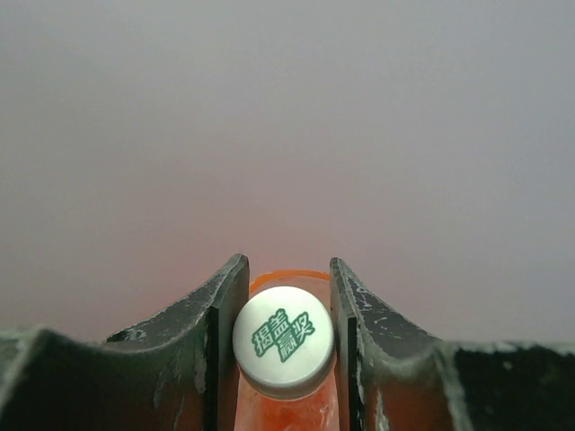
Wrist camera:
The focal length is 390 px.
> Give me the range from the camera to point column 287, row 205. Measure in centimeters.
45.0
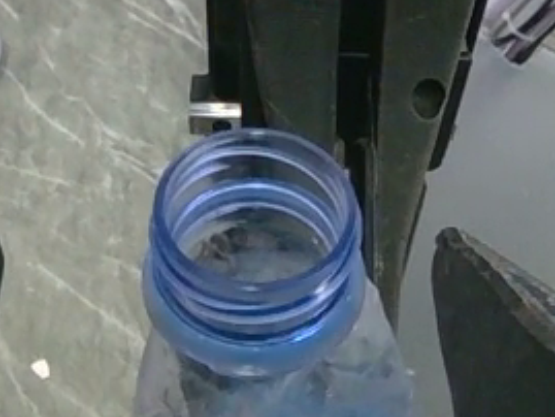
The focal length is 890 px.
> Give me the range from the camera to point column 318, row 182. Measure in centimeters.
13.6
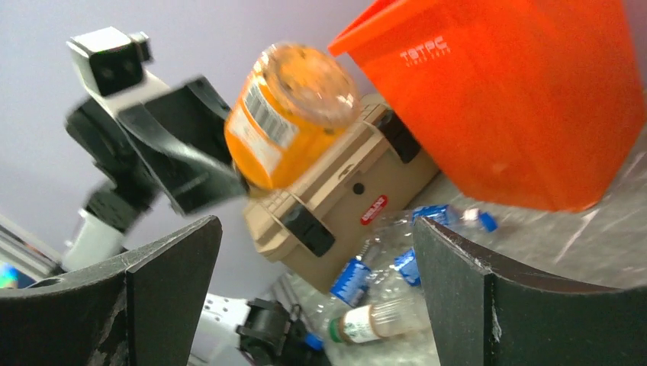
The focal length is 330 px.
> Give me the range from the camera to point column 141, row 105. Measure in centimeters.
25.8
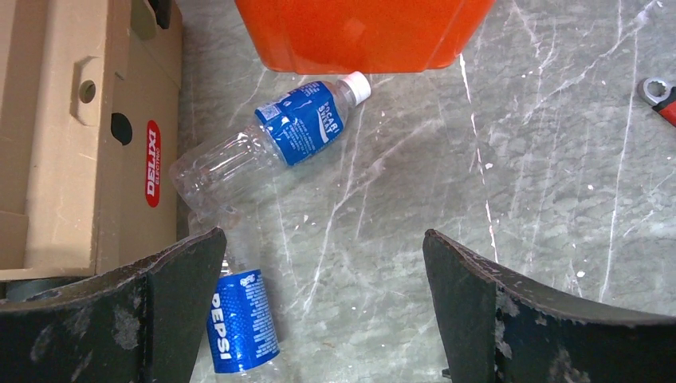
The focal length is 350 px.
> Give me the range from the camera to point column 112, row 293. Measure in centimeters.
7.7
